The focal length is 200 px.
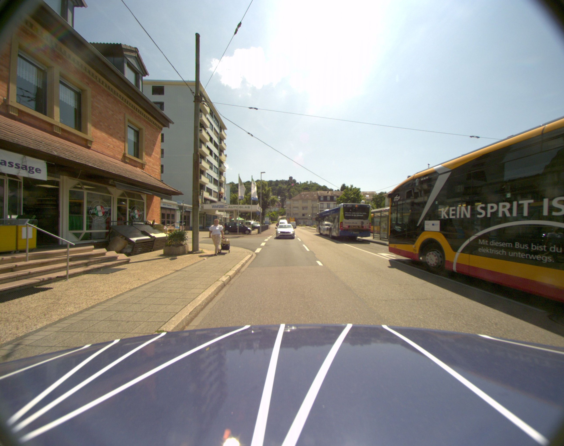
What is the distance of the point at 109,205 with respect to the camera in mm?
9393

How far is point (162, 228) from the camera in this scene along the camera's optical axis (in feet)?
35.0

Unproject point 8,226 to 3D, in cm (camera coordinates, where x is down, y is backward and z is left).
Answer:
(4, -496, 687)

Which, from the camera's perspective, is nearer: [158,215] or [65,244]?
[65,244]

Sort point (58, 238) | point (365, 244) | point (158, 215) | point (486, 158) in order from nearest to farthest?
1. point (486, 158)
2. point (58, 238)
3. point (158, 215)
4. point (365, 244)

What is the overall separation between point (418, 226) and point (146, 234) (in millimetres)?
11394

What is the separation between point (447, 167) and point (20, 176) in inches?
414

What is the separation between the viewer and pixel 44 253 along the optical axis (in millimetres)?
5865

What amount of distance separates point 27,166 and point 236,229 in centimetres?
2086

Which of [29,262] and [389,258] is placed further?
[389,258]

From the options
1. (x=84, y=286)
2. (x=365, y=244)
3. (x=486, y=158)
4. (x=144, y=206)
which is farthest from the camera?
(x=365, y=244)

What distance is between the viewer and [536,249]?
11.1 feet

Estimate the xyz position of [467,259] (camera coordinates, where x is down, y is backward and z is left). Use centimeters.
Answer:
(80, -469, -437)

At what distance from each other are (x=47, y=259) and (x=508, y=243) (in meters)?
10.6

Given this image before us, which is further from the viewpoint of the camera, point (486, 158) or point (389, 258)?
point (389, 258)

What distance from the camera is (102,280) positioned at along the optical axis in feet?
17.3

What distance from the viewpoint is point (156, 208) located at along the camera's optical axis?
11820 millimetres

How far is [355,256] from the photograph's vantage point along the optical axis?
9.47 metres

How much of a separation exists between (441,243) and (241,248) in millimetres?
10550

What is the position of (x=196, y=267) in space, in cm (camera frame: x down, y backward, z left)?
(150, -702, 307)

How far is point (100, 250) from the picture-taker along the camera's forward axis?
8090mm

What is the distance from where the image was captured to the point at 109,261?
6.50m

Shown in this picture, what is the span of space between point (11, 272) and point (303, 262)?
7843 millimetres
